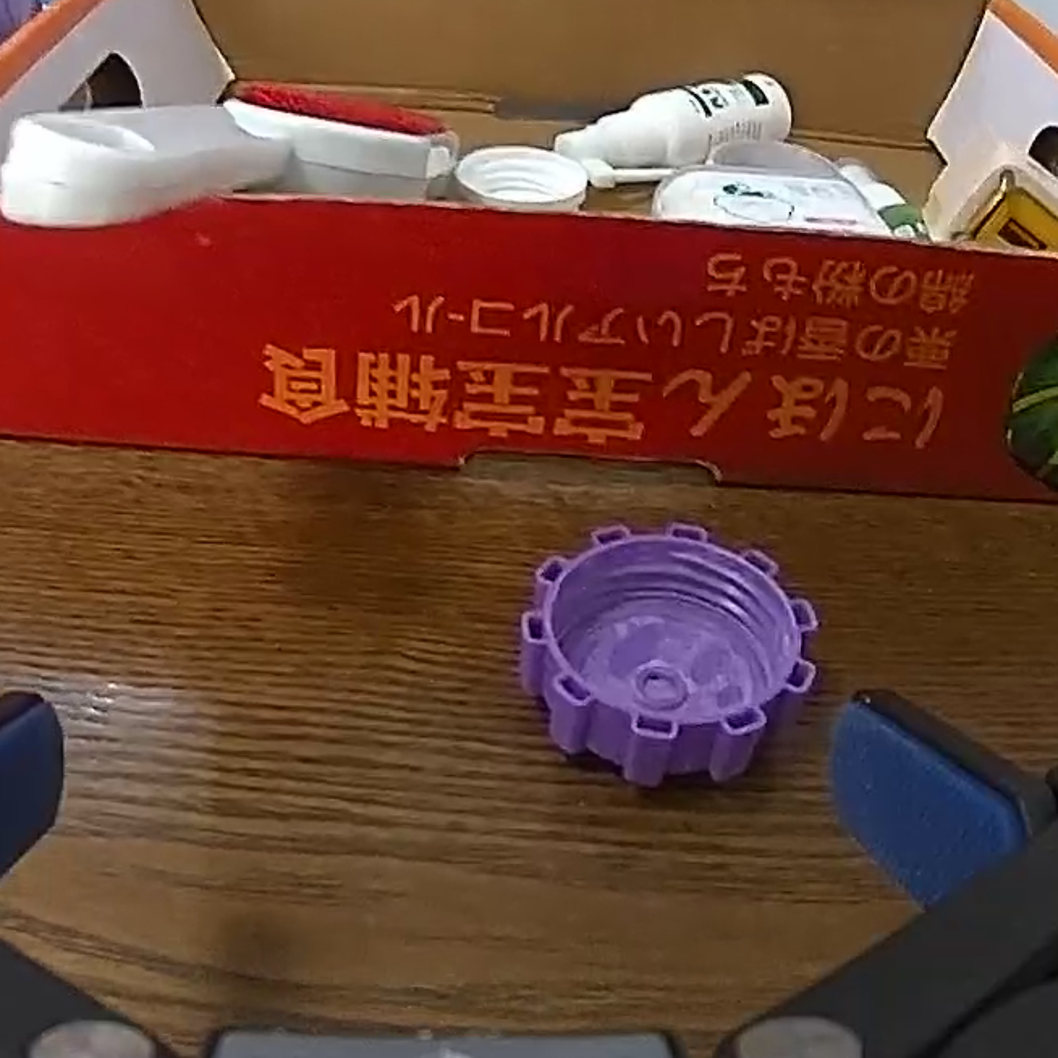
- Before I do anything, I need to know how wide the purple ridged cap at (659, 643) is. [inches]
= 2.0
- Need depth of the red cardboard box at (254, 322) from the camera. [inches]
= 10.1
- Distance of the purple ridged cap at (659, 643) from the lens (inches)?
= 8.7
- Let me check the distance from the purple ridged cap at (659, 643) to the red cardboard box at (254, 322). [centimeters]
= 10.7
